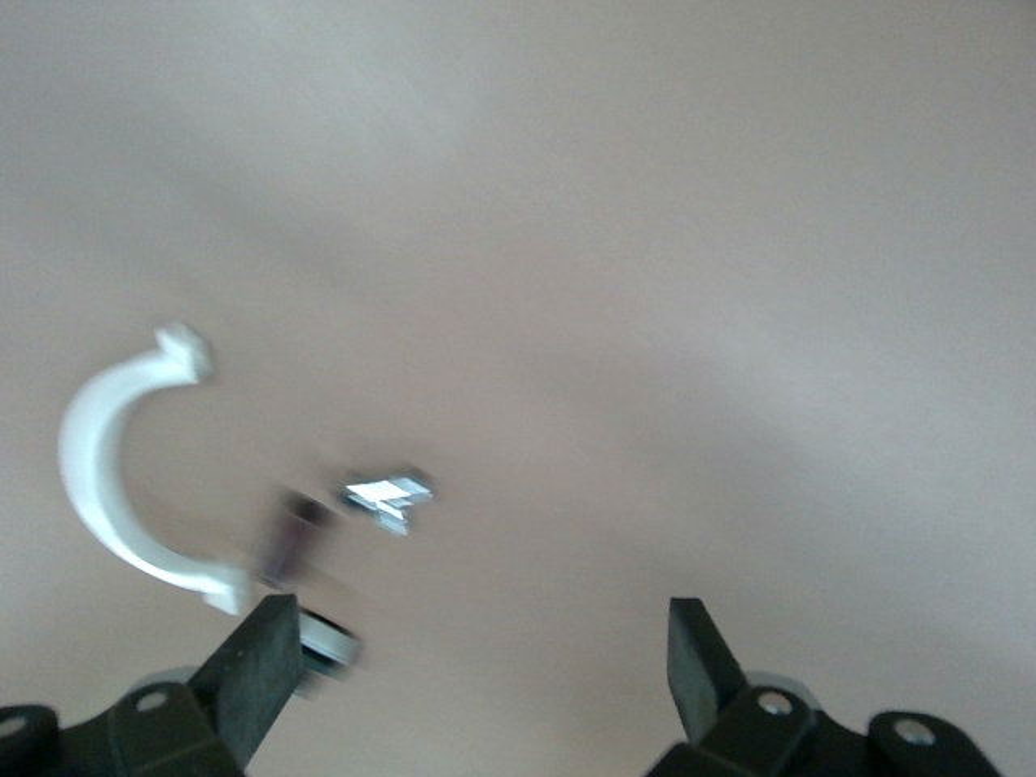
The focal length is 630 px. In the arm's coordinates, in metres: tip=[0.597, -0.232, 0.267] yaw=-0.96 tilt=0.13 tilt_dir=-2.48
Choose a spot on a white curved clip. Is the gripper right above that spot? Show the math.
White curved clip: at (107, 470)
Spot straight below the gripper: (504, 401)
Error right in the image ≈ -0.283 m
Error up in the image ≈ -0.045 m
Image right, in the arm's axes = (cos(yaw), sin(yaw)) = (cos(-0.96), sin(-0.96)) = (0.574, -0.819)
Image up, in the arm's axes = (-sin(yaw), cos(yaw)) = (0.819, 0.574)
Move = error right × image right + error up × image up = -0.283 × (0.574, -0.819) + (-0.045) × (0.819, 0.574) = (-0.199, 0.206) m
Target = tip + move = (0.597, -0.232) + (-0.199, 0.206) = (0.398, -0.026) m
Length of the move = √((-0.199)² + 0.206²) = 0.286 m
Lined up (within 0.02 m)? 0.286 ≥ 0.02, so no
